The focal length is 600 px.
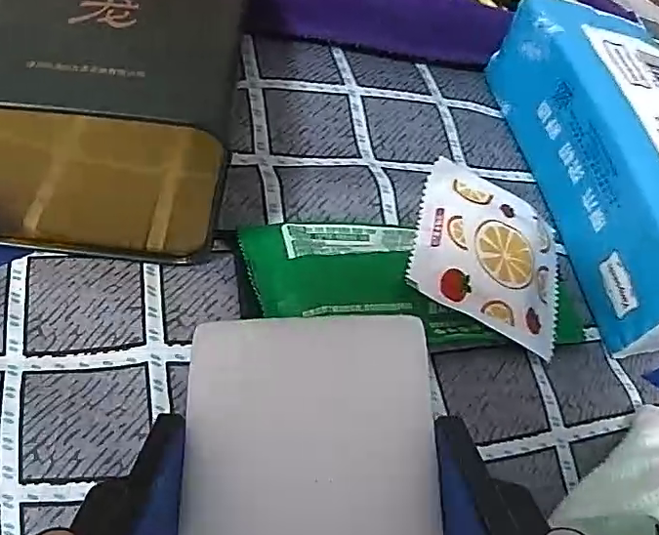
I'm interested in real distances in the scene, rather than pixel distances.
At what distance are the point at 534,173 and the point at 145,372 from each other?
0.189 m

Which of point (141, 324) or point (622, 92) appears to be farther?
point (622, 92)

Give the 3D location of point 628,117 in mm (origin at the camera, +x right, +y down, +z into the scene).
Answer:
(118, -59, 210)

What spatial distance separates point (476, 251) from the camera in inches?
8.19

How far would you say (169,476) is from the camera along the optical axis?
10.1cm

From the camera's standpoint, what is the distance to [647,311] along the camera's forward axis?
0.196 m

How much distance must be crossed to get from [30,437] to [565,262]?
0.688 ft

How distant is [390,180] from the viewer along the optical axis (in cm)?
22.7

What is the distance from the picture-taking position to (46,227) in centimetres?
16.6

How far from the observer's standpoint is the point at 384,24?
0.841ft

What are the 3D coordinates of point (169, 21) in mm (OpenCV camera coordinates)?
(-44, -68, 153)

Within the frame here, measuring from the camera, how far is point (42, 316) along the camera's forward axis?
163 mm

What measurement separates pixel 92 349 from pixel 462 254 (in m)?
0.125

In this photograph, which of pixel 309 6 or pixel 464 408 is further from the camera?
pixel 309 6

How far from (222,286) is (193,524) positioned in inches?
3.60

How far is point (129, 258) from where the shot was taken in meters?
0.181

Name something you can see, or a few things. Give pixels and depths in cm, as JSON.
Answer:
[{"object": "blue tissue pack", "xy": [632, 157], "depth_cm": 19.9}, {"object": "green packet", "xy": [339, 274], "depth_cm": 19.4}, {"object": "fruit-print sachet", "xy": [480, 255], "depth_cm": 20.8}, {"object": "dark tin", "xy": [104, 69], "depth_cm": 13.7}]

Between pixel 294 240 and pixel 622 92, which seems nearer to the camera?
pixel 294 240
